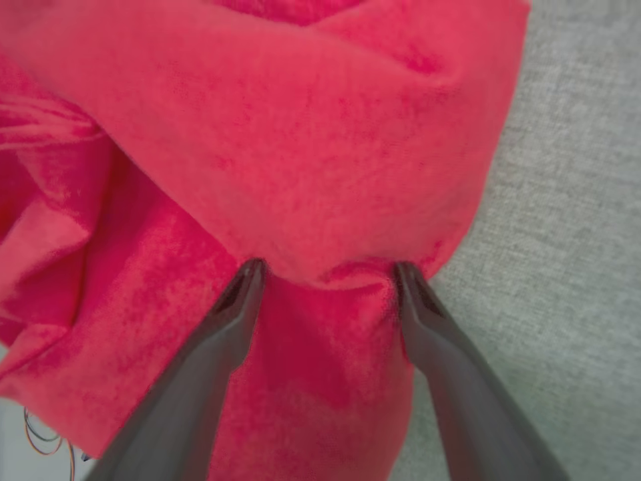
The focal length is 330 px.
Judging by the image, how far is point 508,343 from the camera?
0.09m

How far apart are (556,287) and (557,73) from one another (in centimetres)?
5.4

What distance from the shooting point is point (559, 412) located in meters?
0.09

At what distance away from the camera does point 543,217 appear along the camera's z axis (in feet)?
0.28

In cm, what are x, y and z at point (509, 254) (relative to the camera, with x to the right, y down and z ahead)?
(5.1, 0.4, 8.8)

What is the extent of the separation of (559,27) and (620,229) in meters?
0.05

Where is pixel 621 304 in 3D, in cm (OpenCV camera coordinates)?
(7.3, 1.6, 7.8)

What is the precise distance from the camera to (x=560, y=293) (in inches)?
3.32

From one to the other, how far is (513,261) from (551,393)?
0.120 ft

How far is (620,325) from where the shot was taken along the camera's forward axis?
0.257 ft

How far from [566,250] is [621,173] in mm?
21

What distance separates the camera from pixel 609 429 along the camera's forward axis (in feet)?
0.27

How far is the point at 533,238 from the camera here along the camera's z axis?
0.09 meters

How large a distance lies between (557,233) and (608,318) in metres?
0.02

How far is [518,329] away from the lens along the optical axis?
89 mm

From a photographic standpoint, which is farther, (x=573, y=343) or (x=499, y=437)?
(x=573, y=343)

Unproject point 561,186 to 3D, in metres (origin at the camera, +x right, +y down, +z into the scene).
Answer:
(0.060, -0.014, 0.081)

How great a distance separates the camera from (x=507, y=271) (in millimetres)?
89
